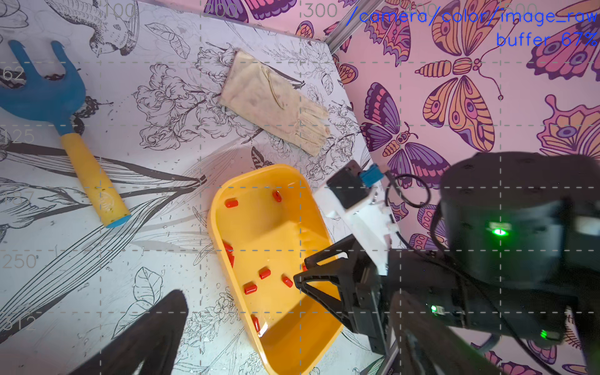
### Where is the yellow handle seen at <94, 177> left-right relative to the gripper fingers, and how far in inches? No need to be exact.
8 inches left

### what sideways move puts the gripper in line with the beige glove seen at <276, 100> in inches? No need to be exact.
1 inch left

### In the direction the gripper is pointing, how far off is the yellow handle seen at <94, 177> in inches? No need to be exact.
6 inches

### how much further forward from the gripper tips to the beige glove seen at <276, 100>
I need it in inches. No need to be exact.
16 inches

